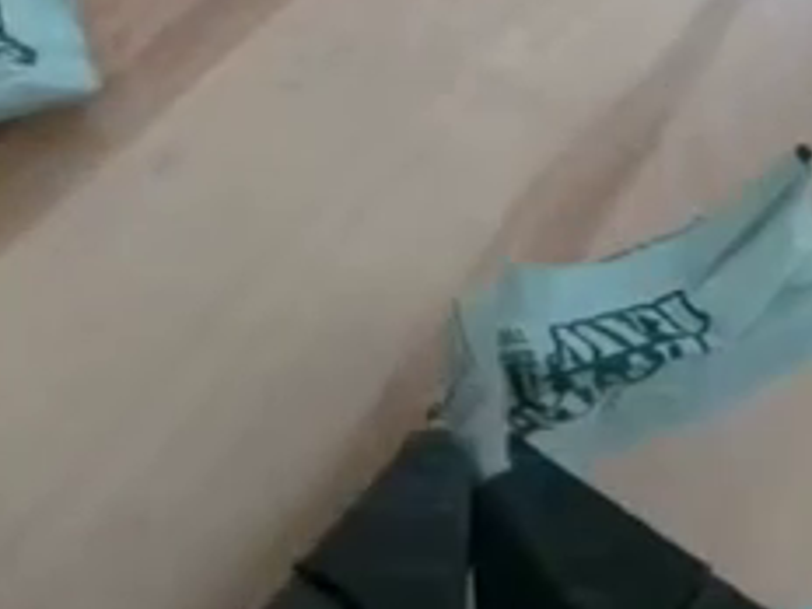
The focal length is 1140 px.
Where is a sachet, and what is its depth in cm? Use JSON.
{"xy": [659, 334], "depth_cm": 12.4}
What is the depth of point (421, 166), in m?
0.132
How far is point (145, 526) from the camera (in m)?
0.099
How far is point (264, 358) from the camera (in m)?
0.112
